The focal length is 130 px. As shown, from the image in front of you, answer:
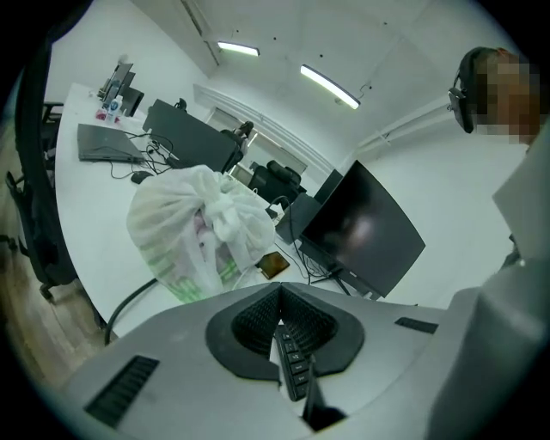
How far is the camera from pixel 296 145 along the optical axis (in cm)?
272.6

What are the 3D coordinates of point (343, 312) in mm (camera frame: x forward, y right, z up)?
(58, 37, -51)

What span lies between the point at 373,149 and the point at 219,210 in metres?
3.202

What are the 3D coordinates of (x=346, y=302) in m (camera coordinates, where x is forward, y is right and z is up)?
(0.069, 0.045, -0.053)

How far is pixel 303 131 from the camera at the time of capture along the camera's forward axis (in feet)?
8.253

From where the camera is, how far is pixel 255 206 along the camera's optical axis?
27.1 cm

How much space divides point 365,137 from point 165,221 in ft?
11.102

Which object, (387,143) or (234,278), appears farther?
(387,143)

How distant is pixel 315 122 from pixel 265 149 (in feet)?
4.508

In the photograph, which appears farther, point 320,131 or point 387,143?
point 320,131

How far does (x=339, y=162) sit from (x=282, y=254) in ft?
9.464

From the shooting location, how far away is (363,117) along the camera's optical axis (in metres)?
1.839

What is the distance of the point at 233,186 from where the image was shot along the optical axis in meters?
0.225

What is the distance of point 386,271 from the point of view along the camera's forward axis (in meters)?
0.484

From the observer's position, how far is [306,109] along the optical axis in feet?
7.564

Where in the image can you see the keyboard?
(293, 368)

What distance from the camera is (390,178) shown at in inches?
57.58

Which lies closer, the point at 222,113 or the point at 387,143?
the point at 387,143
